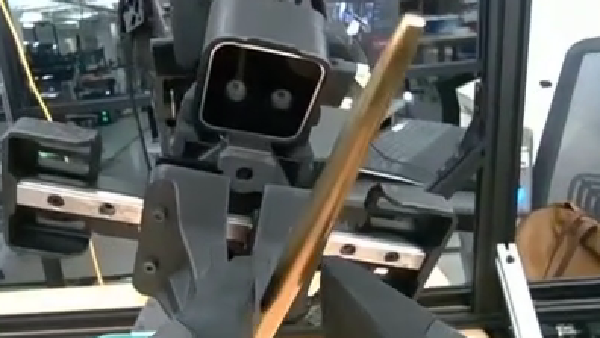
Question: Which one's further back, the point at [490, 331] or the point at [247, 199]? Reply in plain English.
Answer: The point at [490, 331] is further.

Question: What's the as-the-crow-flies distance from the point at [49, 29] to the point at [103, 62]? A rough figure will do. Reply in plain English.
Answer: I'd say 420 millimeters.

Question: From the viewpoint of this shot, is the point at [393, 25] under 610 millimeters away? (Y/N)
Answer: N

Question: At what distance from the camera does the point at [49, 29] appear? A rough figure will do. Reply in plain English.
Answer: 3189 millimeters from the camera.

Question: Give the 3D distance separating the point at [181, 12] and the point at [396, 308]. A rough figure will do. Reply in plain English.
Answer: Approximately 199 millimeters.

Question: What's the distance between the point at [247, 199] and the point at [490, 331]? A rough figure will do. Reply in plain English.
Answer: roughly 512 millimeters

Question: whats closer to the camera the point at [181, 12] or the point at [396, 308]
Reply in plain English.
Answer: I'd say the point at [396, 308].

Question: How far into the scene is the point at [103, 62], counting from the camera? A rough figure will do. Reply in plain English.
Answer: 3292 millimeters or so.

